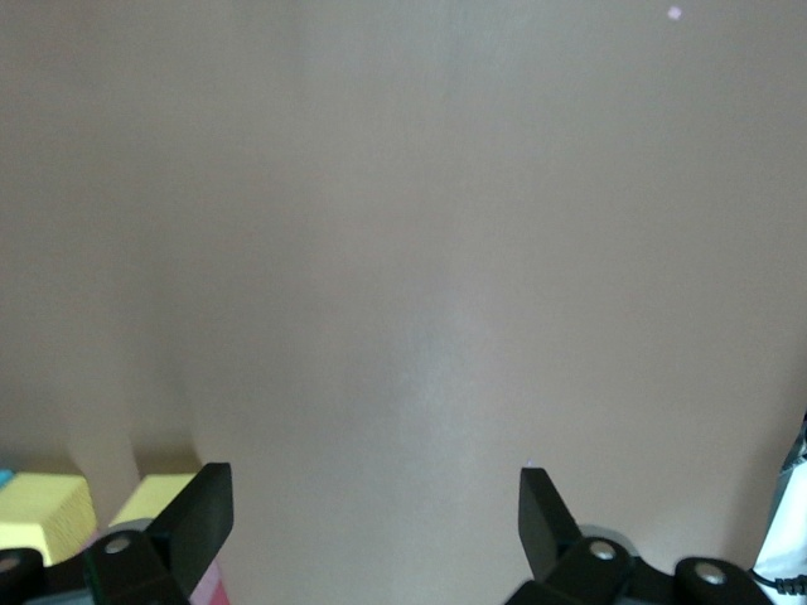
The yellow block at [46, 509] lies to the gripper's left.
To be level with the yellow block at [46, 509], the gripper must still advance 241 mm.
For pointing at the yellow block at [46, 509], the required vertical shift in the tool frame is down.
